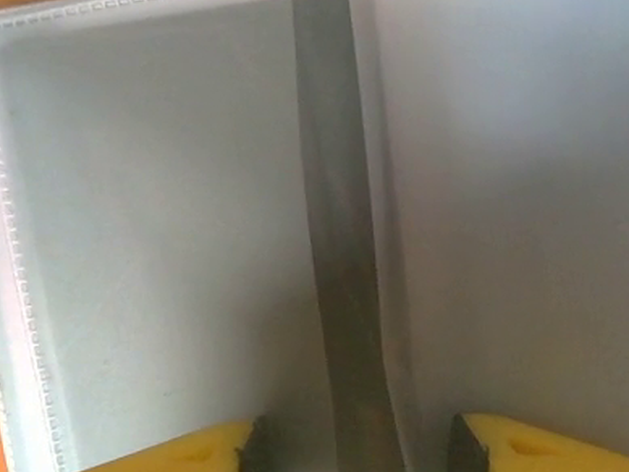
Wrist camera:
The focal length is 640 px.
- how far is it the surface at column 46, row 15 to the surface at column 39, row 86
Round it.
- approximately 0.01 m
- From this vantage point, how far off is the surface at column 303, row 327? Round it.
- approximately 0.09 m
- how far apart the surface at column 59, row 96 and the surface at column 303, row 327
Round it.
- approximately 0.05 m
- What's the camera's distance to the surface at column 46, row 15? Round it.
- approximately 0.10 m
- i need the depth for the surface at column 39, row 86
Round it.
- approximately 0.10 m
